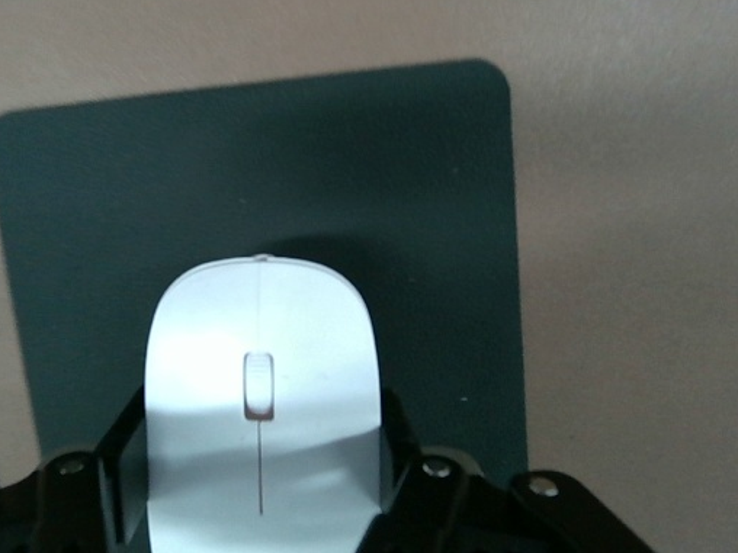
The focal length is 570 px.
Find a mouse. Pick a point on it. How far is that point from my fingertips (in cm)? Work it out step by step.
Where the fingertips would meet: pixel (267, 435), depth ≈ 16.4 cm
Mouse: pixel (257, 414), depth ≈ 13.4 cm
Ahead = object depth - fingertip depth = 13.4 - 16.4 = -3.0 cm
Right of the fingertips ≈ 0.0 cm
Down from the fingertips ≈ -1.7 cm
Distance = sqrt(ahead^2 + right^2 + down^2) = sqrt((-3.0)^2 + 0.0^2 + (-1.7)^2) = 3.4 cm
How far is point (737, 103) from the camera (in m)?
0.170
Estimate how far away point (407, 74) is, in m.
0.171
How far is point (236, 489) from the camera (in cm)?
13.4
